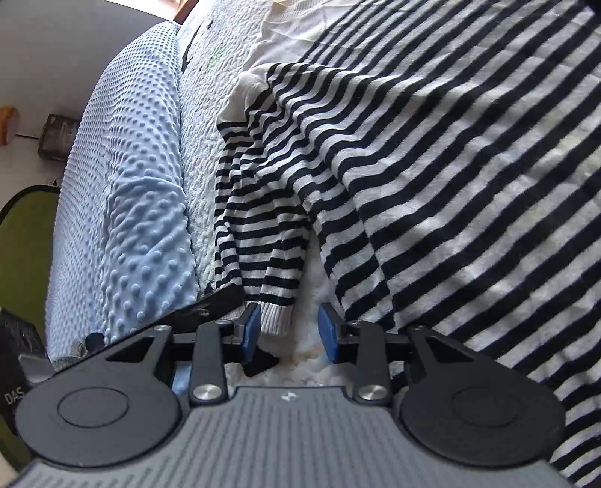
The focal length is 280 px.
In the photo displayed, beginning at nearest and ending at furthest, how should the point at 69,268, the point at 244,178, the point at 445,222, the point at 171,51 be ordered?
1. the point at 445,222
2. the point at 244,178
3. the point at 69,268
4. the point at 171,51

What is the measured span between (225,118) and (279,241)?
0.164m

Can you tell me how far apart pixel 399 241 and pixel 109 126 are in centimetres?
58.2

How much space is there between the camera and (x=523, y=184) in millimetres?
83

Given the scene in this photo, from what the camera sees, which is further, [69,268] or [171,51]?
[171,51]

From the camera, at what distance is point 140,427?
0.041 m

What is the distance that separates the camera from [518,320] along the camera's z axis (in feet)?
0.264

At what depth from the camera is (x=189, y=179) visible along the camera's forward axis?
32.7 cm

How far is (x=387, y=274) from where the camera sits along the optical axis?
0.128m

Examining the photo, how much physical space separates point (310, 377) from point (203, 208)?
0.206m

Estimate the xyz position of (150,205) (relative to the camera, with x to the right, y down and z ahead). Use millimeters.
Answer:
(-170, -52, 297)

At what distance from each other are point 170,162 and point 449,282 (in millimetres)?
367

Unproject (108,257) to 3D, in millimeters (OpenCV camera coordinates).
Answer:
(-209, 9, 266)

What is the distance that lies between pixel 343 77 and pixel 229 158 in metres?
0.137

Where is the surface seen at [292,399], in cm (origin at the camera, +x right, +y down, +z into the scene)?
(0.0, 3.3, 5.5)

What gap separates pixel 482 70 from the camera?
0.302ft

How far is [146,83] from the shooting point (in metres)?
0.431

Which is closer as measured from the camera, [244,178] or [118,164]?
[244,178]

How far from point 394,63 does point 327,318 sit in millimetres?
146

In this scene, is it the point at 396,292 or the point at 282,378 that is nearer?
the point at 396,292

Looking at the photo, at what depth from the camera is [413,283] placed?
0.386ft

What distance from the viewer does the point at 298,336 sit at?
0.166 metres

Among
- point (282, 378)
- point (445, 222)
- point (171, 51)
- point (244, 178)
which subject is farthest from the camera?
point (171, 51)
